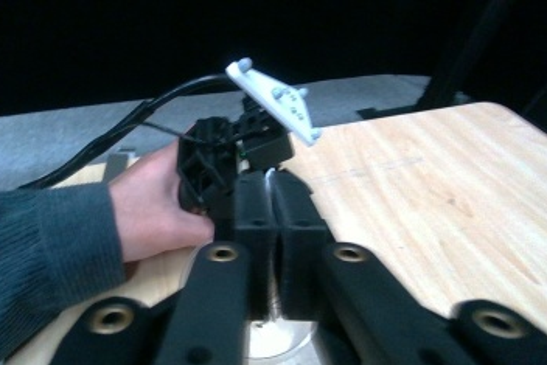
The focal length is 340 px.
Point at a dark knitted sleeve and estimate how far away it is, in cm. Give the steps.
Position in the image: (11, 253)
Edge pixels: (2, 194), (15, 347)
Apparent size = sqrt((15 - 2)**2 + (347 - 194)**2) = 154 px
Actual size ~ 9.6 cm
Distance = focal length * actual size / apparent size = 340 * 9.6 / 154 = 21.2 cm
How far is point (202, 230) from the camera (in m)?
0.235
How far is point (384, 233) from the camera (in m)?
0.306
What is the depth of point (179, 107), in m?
1.165
